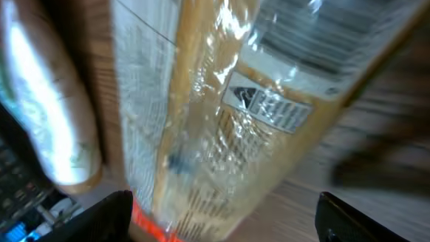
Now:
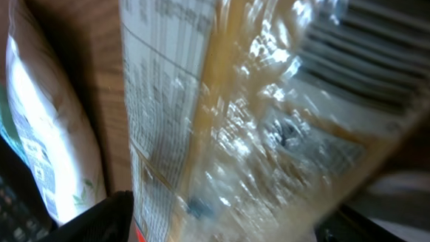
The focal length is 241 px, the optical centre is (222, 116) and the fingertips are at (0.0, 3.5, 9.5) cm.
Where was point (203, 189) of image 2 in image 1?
[181, 147]
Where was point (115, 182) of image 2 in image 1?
[110, 148]
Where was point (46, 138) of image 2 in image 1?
[44, 102]
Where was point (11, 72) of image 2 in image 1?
[8, 34]
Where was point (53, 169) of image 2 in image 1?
[51, 132]
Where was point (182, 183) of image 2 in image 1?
[164, 141]
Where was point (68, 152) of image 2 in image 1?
[65, 115]
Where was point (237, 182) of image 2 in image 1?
[210, 140]
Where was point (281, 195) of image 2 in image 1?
[247, 152]
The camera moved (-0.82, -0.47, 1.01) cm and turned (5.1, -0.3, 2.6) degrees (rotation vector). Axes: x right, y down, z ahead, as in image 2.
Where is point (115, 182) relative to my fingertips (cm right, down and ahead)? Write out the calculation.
In image 1: (110, 148)
Lens distortion: small
Without the rotation = (110, 148) rotated by (-5.1, 0.3, -2.6) degrees = (112, 175)
Parallax in y = 175 - 182 = -7 px, too small to triangulate
Depth ≈ 21.3 cm
Right of the camera = (x - centre x) * depth / focal length = (115 - 222) * 21.3 / 241 = -9.5 cm
Down from the camera = (y - centre y) * depth / focal length = (182 - 116) * 21.3 / 241 = 5.8 cm
Offset = (right, down, depth) - fingertips = (-9.5, 5.8, 21.3) - (0.0, 3.5, 9.5) = (-9.5, 2.3, 11.8) cm
Would the fingertips close on that exact spot? no
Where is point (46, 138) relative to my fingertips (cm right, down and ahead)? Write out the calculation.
In image 1: (44, 102)
Lens distortion: small
Without the rotation = (44, 102) rotated by (-5.1, 0.3, -2.6) degrees = (46, 132)
Parallax in y = 132 - 138 = -6 px, too small to triangulate
Depth ≈ 15.5 cm
Right of the camera ≈ -11.5 cm
Down from the camera ≈ 1.4 cm
Offset = (right, down, depth) - fingertips = (-11.5, 1.4, 15.5) - (0.0, 3.5, 9.5) = (-11.5, -2.1, 6.0) cm
Would the fingertips close on that exact spot? no
